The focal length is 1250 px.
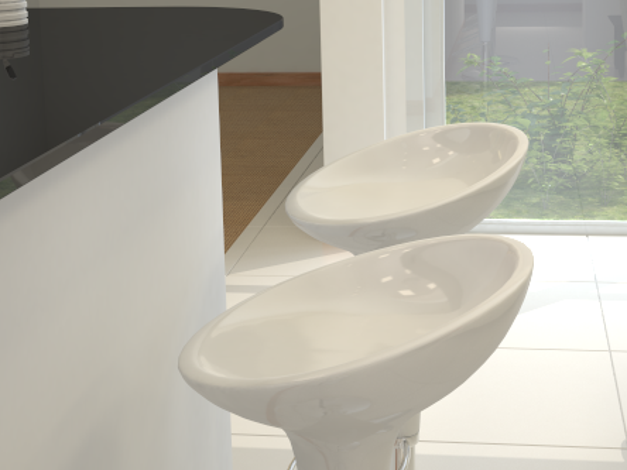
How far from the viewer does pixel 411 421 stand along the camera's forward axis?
7.76 feet

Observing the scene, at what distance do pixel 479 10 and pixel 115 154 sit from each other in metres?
3.55

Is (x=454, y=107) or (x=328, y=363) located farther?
(x=454, y=107)

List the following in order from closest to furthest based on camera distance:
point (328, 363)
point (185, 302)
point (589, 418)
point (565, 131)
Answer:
point (328, 363)
point (185, 302)
point (589, 418)
point (565, 131)

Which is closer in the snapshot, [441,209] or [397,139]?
[441,209]

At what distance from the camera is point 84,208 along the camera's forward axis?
166cm

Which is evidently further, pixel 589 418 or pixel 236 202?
pixel 236 202

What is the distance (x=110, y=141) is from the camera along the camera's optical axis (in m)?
1.75

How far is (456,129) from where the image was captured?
2424 millimetres

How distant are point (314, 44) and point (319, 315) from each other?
7766 mm

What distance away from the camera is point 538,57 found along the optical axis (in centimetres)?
511

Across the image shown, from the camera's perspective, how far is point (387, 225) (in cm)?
208

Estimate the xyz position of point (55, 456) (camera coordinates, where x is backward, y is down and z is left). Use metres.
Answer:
(-1.59, 0.27, 0.32)

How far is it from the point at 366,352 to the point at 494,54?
3721 mm

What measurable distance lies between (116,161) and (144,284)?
0.78ft

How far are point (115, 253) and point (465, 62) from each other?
3.57 m

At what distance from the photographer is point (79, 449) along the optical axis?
66.1 inches

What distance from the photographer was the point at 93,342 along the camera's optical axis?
172 centimetres

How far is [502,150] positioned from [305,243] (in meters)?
3.00

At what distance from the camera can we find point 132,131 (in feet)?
6.06

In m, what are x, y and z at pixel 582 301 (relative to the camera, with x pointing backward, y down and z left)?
(-4.46, 0.23, -0.95)

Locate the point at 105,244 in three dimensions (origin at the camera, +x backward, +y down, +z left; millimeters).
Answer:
(-1748, 12, 287)

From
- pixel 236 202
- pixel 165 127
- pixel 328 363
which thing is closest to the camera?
pixel 328 363
